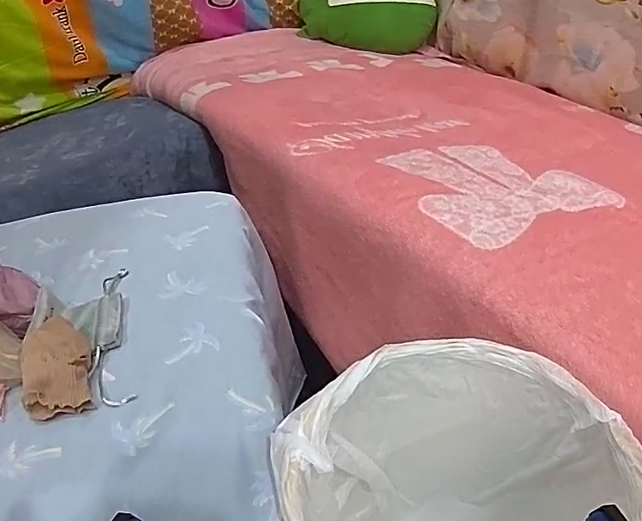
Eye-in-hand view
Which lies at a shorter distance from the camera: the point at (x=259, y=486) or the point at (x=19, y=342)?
The point at (x=259, y=486)

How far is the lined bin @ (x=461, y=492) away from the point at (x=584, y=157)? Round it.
0.51 metres

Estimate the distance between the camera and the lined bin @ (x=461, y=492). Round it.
0.46 metres

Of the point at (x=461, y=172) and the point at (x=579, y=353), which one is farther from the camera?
The point at (x=461, y=172)

